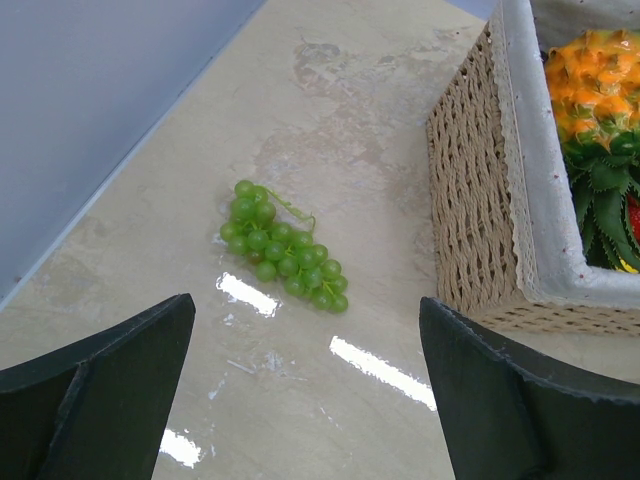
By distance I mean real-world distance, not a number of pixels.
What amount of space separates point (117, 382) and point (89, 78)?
1.146 ft

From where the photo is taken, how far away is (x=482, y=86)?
0.33 m

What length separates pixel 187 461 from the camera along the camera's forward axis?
317mm

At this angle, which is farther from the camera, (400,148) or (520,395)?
(400,148)

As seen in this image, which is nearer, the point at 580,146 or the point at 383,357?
the point at 580,146

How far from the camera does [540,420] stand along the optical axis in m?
0.07

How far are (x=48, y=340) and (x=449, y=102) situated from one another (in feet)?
1.43

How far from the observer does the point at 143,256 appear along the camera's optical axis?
0.37 meters

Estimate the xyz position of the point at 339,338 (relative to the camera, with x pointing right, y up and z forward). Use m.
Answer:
(0.012, -0.089, 0.366)

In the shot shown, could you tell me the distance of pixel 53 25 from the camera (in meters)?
0.29

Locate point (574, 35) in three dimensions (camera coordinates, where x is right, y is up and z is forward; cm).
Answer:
(21.2, 17.7, 32.9)

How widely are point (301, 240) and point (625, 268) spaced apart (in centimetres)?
24.1

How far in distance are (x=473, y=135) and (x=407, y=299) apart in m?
0.17

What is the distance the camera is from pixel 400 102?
0.47 meters

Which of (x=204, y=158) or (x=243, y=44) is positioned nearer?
(x=204, y=158)

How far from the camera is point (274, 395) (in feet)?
1.12

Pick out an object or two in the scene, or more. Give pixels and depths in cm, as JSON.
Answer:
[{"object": "basket wall", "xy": [480, 200], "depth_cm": 32.3}]

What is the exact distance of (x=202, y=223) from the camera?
0.38m
